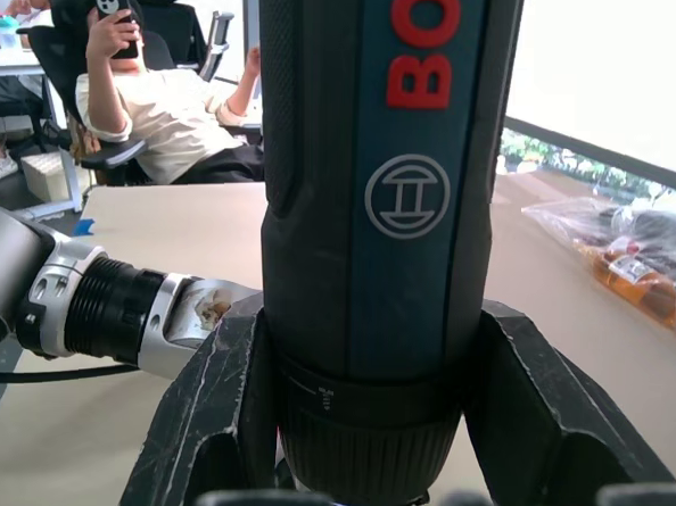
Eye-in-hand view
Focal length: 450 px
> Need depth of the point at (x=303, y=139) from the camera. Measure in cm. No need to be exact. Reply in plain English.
The range from the camera to the point at (x=303, y=139) is 6 centimeters.
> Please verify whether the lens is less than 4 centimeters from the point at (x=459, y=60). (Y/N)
N
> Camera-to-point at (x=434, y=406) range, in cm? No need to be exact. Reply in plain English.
The point at (x=434, y=406) has a depth from the camera of 8 centimeters.
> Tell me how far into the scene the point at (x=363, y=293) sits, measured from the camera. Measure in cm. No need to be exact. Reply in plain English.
Seen from the camera, the point at (x=363, y=293) lies at a depth of 7 centimeters.
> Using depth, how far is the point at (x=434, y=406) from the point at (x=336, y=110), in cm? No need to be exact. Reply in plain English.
The straight-line distance between the point at (x=434, y=406) and the point at (x=336, y=110) is 5 centimeters.
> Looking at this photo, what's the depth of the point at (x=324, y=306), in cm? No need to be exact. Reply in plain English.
The z-distance from the camera to the point at (x=324, y=306) is 7 centimeters.
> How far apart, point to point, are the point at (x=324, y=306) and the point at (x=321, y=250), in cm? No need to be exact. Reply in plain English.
The direct distance between the point at (x=324, y=306) and the point at (x=321, y=250) works out to 1 centimeter.
